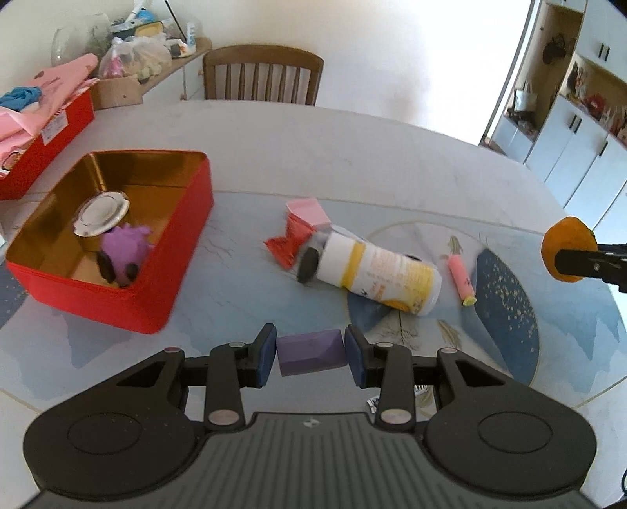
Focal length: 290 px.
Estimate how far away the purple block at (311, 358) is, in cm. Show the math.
Actual span ~ 2.0 cm
Edge pixels: (308, 333), (314, 372)
Apparent span = sqrt((314 - 308)**2 + (372 - 333)**2) = 39 px
Depth = focal length * actual span / apparent span = 290 * 2.0 / 39 = 14.9 cm
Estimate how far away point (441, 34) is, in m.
0.826
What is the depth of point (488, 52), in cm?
84.3
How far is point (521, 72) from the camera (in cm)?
185.6
